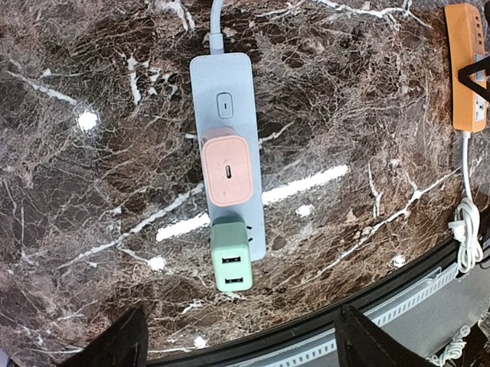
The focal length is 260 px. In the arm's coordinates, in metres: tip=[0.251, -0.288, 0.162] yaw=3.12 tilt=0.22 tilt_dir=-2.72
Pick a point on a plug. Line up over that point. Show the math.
Plug: at (230, 251)
Spot straight below the gripper: (211, 206)
Gap right in the image ≈ 0.007 m
Gap up in the image ≈ -0.014 m
Image right, in the arm's axes = (cos(yaw), sin(yaw)) = (cos(3.12), sin(3.12)) = (-1.000, 0.022)
Image up, in the arm's axes = (-sin(yaw), cos(yaw)) = (-0.022, -1.000)
Move = gap right * image right + gap up * image up = 0.007 * (-1.000, 0.022) + (-0.014) * (-0.022, -1.000) = (-0.007, 0.014) m
Goal = tip + move = (0.251, -0.288) + (-0.007, 0.014) = (0.244, -0.274) m
Length of the move = sqrt((-0.007)^2 + 0.014^2) = 0.016 m
Lined up to begin with (within 0.02 m)? 0.016 < 0.02, so yes
